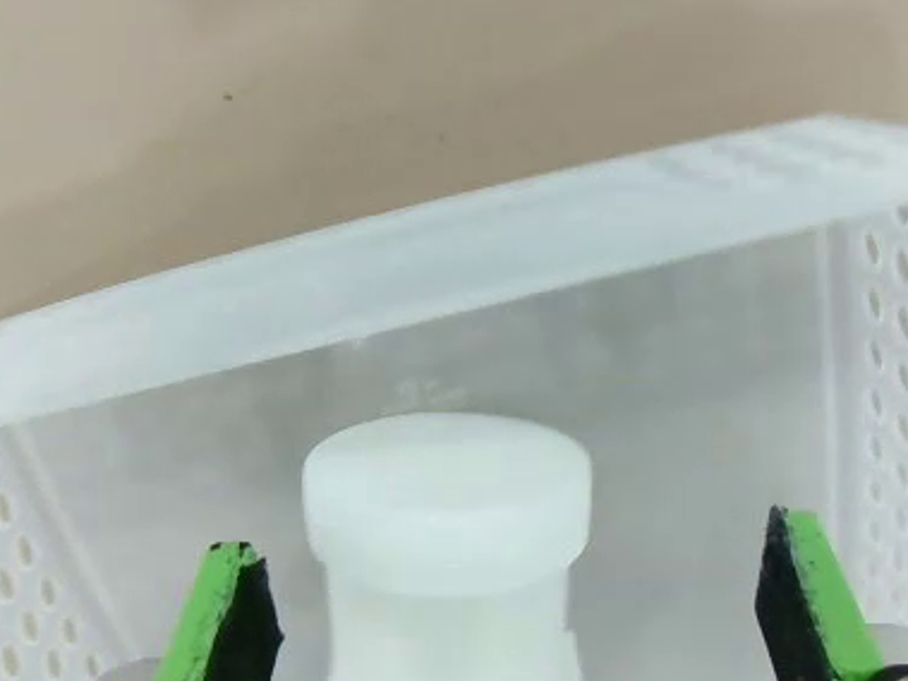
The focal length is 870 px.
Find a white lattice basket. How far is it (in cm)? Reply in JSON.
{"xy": [844, 317], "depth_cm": 18.5}
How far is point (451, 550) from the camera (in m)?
0.133
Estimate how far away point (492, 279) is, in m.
0.097
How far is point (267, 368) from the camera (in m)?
0.176
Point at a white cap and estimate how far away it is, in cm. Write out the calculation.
Pixel: (422, 504)
Edge pixels: (305, 504), (588, 504)
Size in pixels = 588 - 305 = 283 px
Actual size ≈ 4.8 cm
Depth = focal length * actual size / size in pixels = 870 * 4.8 / 283 = 14.8 cm
